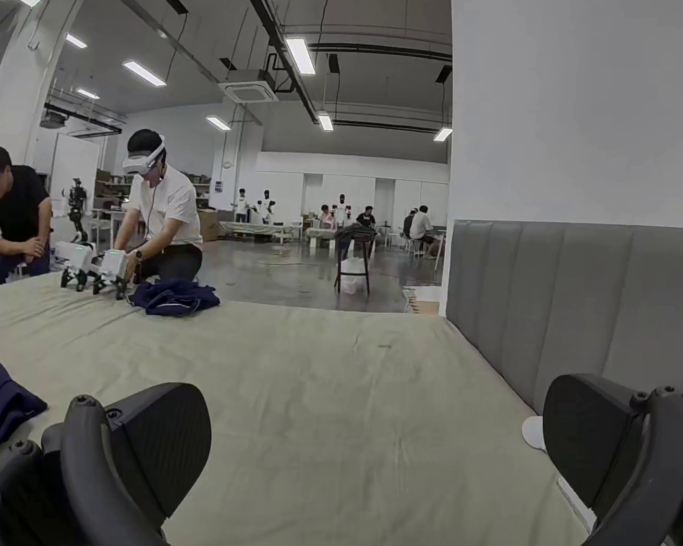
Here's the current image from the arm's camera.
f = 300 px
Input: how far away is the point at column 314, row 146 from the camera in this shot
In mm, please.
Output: 8268 mm
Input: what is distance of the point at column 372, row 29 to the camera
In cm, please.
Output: 492.4 cm
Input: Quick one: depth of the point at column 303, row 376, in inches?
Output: 25.6 in
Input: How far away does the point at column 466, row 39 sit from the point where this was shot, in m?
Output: 1.125 m
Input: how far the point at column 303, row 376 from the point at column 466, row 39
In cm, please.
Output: 168.6 cm
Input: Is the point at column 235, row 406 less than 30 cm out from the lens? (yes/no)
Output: no
